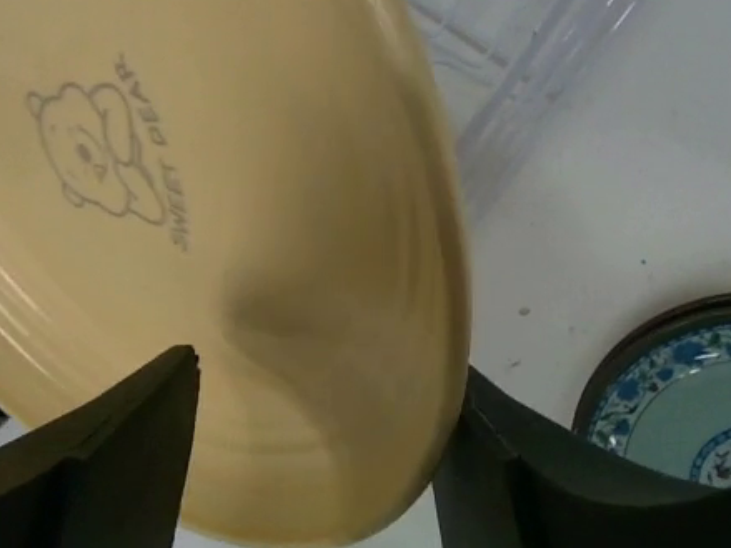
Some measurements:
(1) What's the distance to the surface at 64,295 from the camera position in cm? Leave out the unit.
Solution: 18.3
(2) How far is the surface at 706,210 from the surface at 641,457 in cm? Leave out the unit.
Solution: 10.8
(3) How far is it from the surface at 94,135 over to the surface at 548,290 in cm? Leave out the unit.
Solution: 23.6
